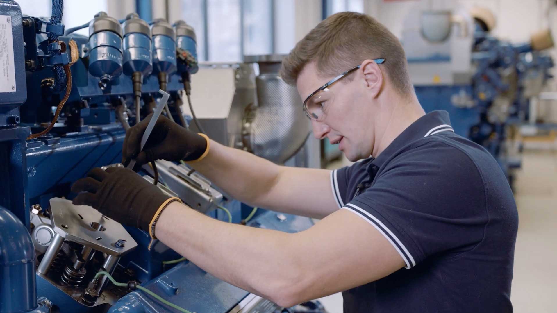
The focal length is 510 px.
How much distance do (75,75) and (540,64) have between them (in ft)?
20.9

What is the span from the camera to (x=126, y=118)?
1.27 m

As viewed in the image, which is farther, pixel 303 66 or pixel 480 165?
pixel 303 66

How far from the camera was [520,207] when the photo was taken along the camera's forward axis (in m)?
4.75

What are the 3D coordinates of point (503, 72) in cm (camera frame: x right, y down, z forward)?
(222, -83, 501)

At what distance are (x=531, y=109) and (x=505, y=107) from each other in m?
4.06

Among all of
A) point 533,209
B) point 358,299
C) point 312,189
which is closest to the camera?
point 358,299

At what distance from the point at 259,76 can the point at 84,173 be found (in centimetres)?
102

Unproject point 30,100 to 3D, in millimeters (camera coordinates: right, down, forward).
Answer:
(-540, -121, 1102)

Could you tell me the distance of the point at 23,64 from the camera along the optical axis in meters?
0.81

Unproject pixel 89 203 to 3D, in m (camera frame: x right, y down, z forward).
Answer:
(-0.36, 0.09, 0.97)

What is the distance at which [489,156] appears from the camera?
1.03m

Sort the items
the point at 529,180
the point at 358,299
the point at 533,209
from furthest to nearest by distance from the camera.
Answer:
the point at 529,180
the point at 533,209
the point at 358,299

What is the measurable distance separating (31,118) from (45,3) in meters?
1.62

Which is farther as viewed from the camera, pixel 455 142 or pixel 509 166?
pixel 509 166

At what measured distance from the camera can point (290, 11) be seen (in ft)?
21.2

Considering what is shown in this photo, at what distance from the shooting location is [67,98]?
3.54ft

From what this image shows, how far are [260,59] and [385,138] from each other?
1051 mm

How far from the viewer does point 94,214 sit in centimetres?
113

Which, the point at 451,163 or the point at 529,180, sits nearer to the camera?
the point at 451,163

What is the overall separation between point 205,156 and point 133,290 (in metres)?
0.41

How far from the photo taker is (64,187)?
3.71 ft

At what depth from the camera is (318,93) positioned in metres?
1.15
